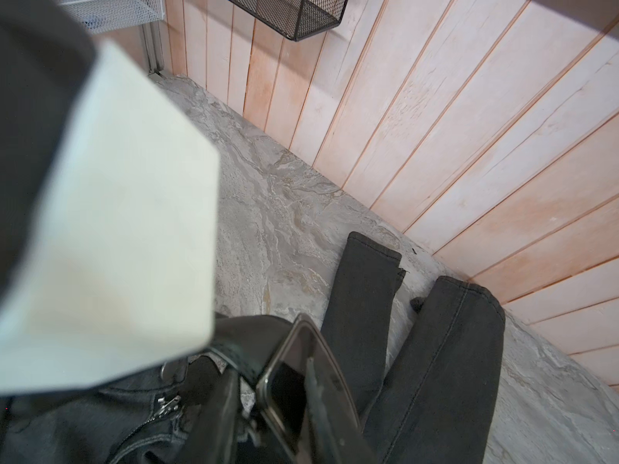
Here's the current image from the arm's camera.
The point at (292, 174) lies at roughly 21.6 inches from the camera.
Taking depth into account, the point at (498, 277) and the point at (517, 436) are 8.4 inches apart.
In this image, the depth of the point at (498, 277) is roughly 19.4 inches.
The point at (390, 129) is at a depth of 17.8 inches.
The point at (421, 395) has a depth from the camera of 14.4 inches.
